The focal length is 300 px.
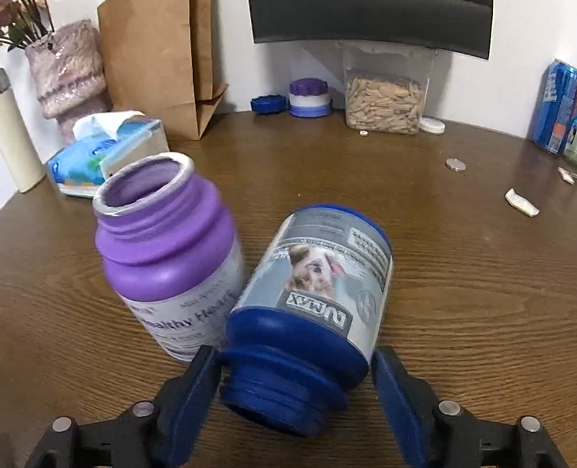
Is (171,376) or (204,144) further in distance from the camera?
(204,144)

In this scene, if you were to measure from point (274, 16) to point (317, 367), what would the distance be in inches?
12.69

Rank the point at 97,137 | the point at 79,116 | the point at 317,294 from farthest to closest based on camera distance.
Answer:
the point at 79,116, the point at 97,137, the point at 317,294

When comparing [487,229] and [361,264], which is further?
[487,229]

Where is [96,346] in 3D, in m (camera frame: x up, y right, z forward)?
(-0.070, -0.128, 0.158)

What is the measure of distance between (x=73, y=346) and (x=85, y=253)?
0.326 ft

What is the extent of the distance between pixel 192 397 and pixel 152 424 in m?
0.02

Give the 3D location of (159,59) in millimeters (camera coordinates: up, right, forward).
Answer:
(239, -171, 323)

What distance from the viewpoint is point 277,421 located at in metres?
0.09

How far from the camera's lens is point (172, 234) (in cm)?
9.9

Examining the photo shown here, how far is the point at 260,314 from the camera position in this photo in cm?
9.9

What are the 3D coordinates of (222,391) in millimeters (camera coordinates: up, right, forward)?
(-57, -25, 97)

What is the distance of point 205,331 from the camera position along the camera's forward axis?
0.410 ft

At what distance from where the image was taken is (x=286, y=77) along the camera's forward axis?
411 mm

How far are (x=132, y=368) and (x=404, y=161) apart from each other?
0.30 meters

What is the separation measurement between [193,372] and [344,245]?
0.250 feet

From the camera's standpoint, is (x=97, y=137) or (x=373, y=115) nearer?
(x=97, y=137)

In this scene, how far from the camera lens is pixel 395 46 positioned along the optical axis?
26.5cm

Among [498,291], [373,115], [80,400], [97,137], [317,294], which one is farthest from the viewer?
[373,115]

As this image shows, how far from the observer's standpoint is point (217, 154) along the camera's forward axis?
333 millimetres

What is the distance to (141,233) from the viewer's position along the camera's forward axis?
96 mm

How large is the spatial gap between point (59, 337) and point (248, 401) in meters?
0.17

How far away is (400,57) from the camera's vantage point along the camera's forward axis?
0.29m
